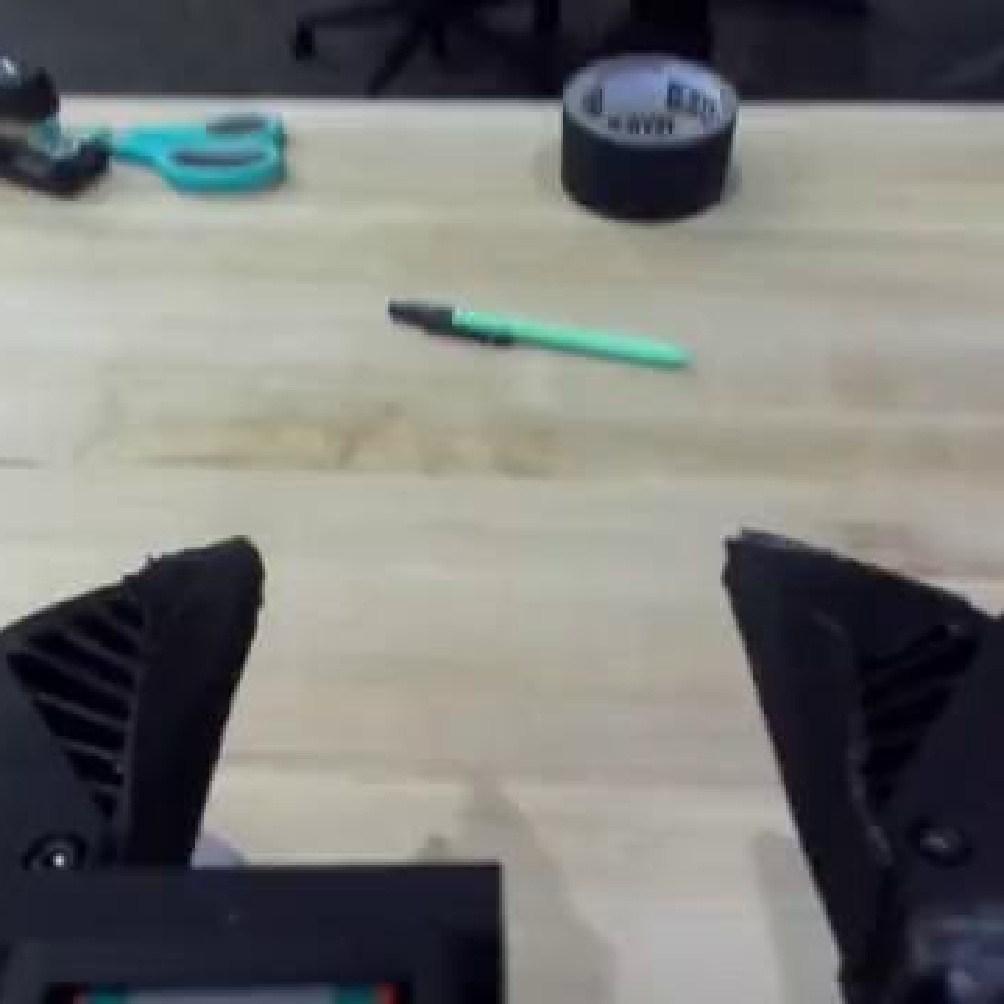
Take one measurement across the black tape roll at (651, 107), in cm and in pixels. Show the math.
True span ~ 8.7 cm
Edge pixels: (565, 134), (733, 141)
Span in pixels = sqrt((733 - 565)**2 + (141 - 134)**2) = 168 px
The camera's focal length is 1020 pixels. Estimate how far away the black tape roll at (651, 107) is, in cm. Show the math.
Depth = focal length * true span / span in pixels = 1020 * 8.7 / 168 = 52.8 cm
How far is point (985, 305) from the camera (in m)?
0.501
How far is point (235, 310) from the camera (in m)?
0.509
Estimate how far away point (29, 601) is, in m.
0.396
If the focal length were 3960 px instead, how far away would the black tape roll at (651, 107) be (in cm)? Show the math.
Depth = focal length * true span / span in pixels = 3960 * 8.7 / 168 = 205.1 cm
